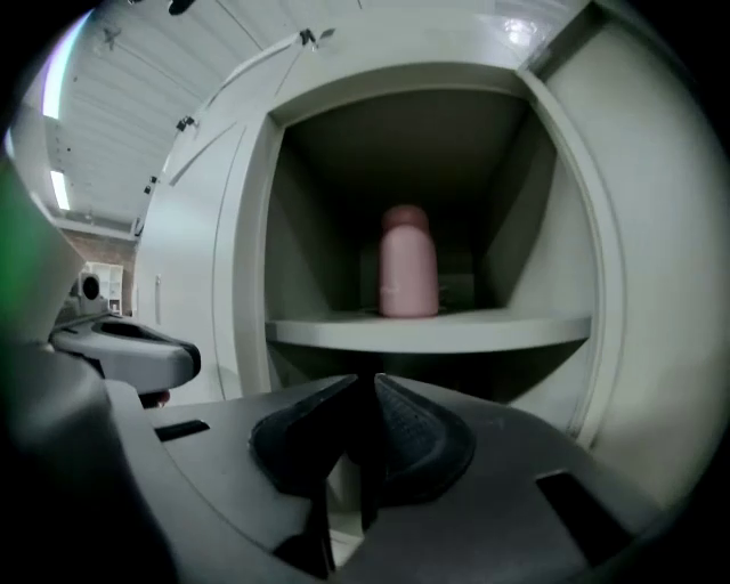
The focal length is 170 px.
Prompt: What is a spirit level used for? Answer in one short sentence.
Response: A spirit level is used to check whether a surface is perfectly horizontal or vertical.

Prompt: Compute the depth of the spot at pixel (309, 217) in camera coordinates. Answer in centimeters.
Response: 24.9 cm

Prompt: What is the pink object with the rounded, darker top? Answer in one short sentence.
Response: It looks like a pink bottle with a cap.

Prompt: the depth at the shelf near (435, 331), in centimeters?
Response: 12.4 cm

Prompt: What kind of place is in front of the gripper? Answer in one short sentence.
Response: It is an open, pale cabinet with a shelf inside.

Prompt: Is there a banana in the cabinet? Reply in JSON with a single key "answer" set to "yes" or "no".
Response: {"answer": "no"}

